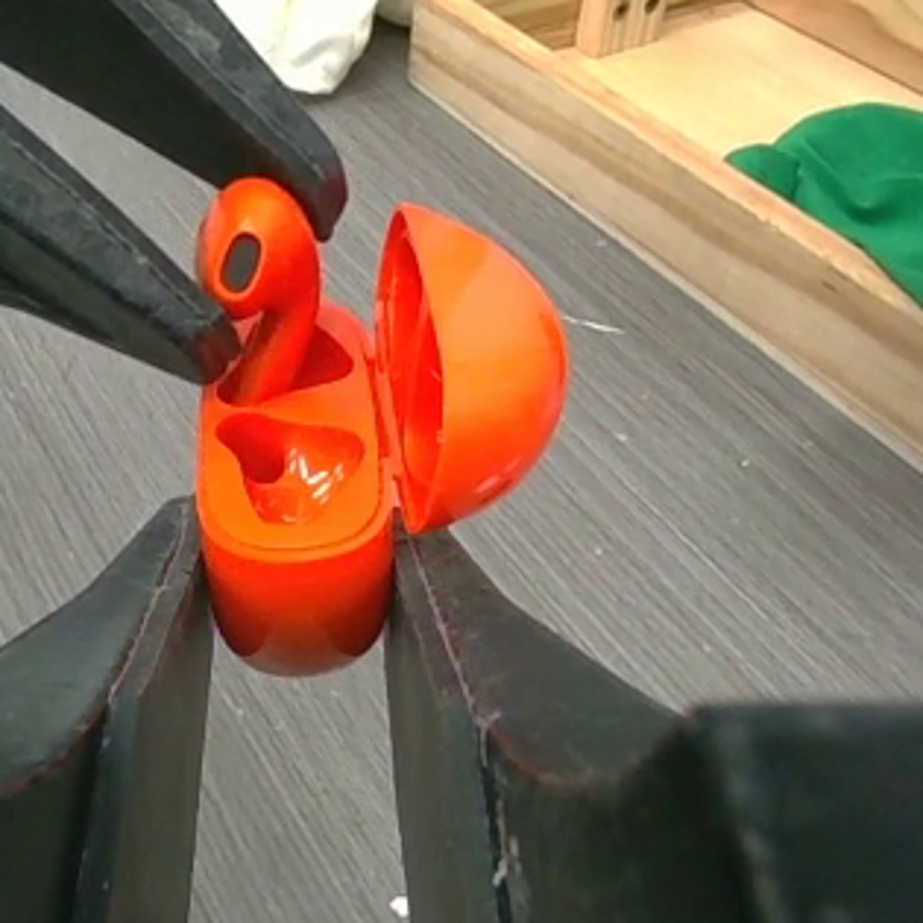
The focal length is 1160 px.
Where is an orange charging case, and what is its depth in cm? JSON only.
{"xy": [341, 429], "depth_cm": 12.6}
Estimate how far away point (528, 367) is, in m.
0.113
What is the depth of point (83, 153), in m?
0.523
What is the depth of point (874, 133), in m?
0.516
